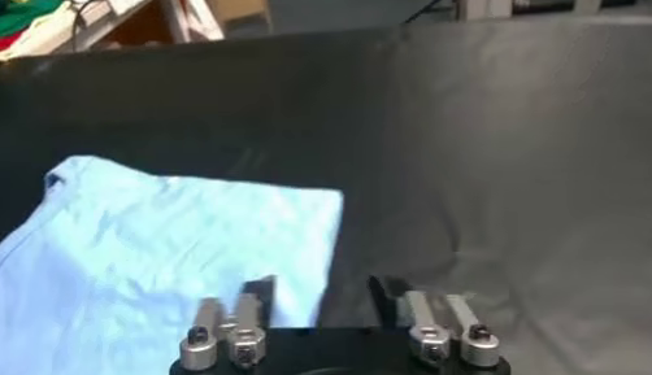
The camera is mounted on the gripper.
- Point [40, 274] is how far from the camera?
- ~28.6 centimeters
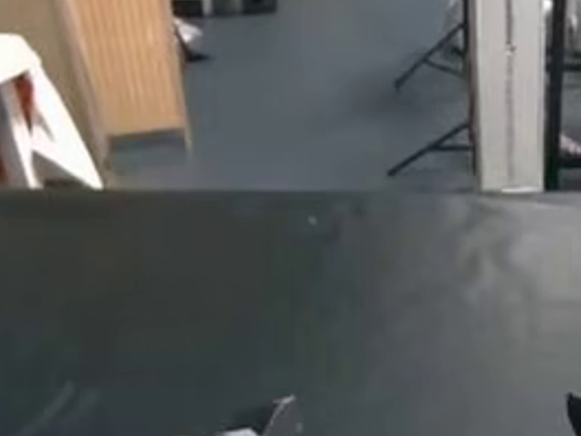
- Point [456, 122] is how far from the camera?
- ~289.4 centimeters
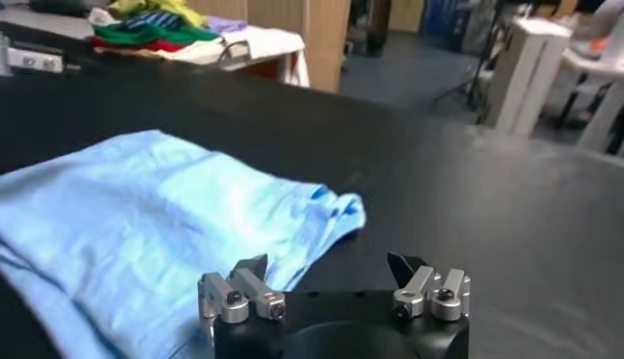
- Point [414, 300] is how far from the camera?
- ~14.9 centimeters
